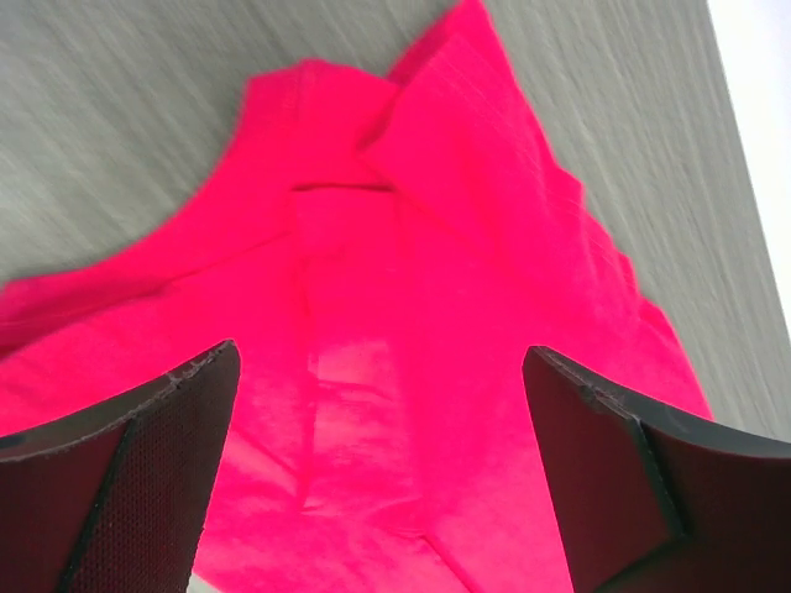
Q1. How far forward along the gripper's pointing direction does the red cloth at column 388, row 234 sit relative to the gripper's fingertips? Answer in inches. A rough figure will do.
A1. The red cloth at column 388, row 234 is 4 in ahead.

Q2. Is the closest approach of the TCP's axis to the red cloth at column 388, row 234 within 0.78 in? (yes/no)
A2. no

